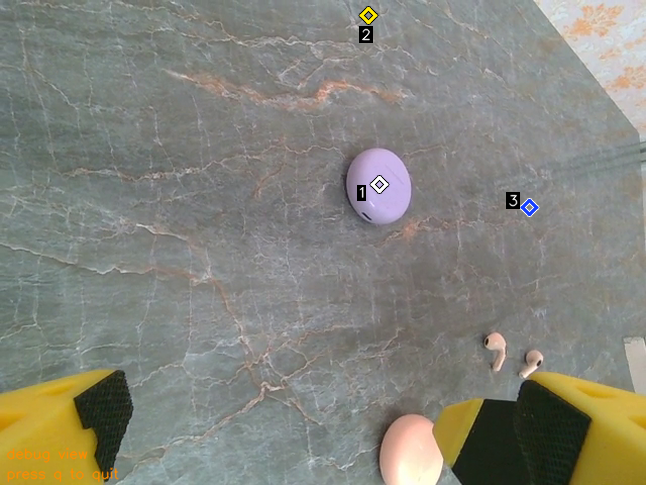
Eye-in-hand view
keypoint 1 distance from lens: 247 mm
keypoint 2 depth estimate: 289 mm
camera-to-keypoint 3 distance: 407 mm
